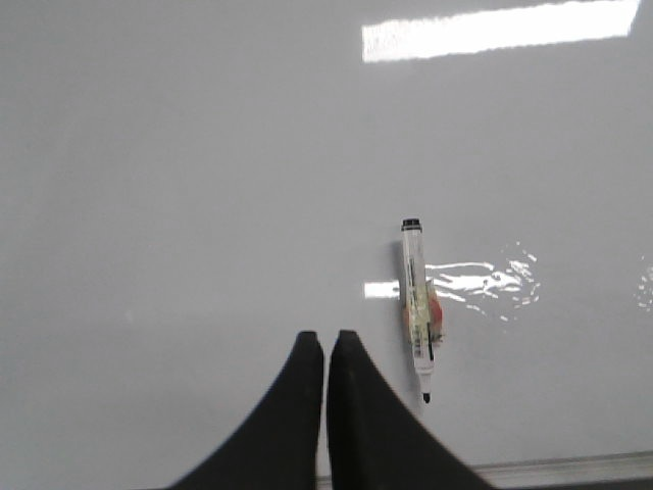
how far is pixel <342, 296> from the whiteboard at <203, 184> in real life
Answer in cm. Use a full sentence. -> A straight line from the whiteboard at <203, 184> to pixel <342, 296> would be 14.7 cm long.
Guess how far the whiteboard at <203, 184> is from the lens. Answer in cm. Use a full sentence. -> Looking through the camera, the whiteboard at <203, 184> is about 41.7 cm away.
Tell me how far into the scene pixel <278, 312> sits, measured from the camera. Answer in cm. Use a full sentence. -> Seen from the camera, pixel <278, 312> lies at a depth of 40.0 cm.
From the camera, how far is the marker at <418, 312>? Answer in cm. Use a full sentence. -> The camera sees the marker at <418, 312> at a depth of 37.4 cm.
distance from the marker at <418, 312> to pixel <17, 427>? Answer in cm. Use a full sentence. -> The marker at <418, 312> and pixel <17, 427> are 31.7 cm apart.
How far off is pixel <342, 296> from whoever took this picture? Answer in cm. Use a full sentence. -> Seen from the camera, pixel <342, 296> lies at a depth of 40.1 cm.
